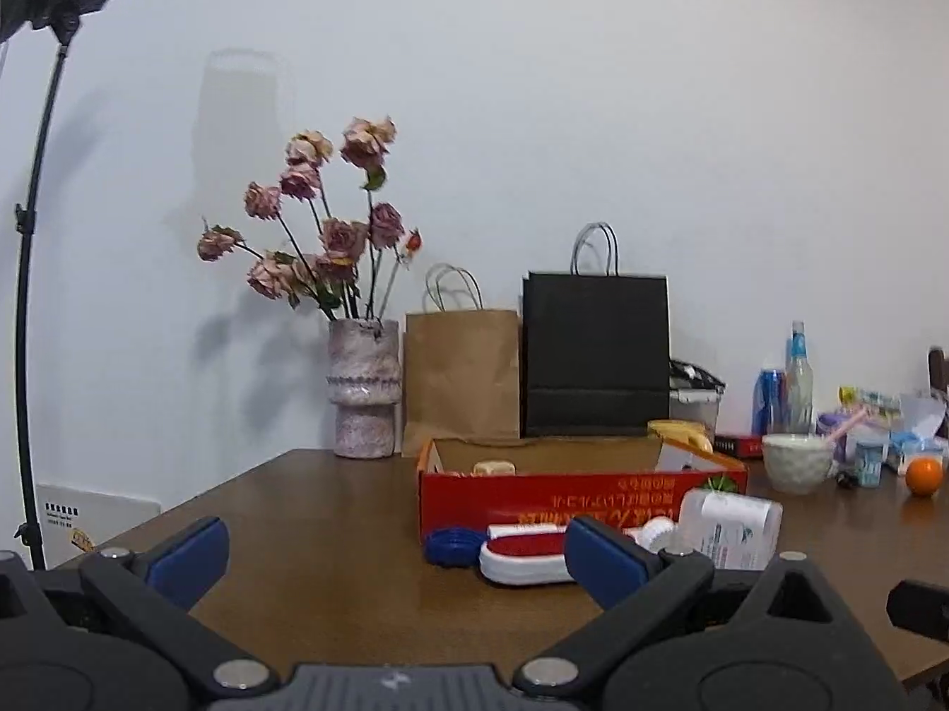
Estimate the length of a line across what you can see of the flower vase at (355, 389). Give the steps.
Real span ≈ 12.5 cm
Opposite edges: (328, 389), (400, 389)
Apparent span = 400 - 328 = 72 px
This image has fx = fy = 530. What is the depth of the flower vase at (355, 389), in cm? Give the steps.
Depth = focal length × real span / apparent span = 530 × 12.5 / 72 = 92.0 cm
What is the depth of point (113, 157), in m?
1.092
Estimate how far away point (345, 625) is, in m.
0.322
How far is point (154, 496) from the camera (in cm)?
111.5
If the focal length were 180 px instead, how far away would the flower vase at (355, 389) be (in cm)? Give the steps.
Depth = focal length × real span / apparent span = 180 × 12.5 / 72 = 31.2 cm
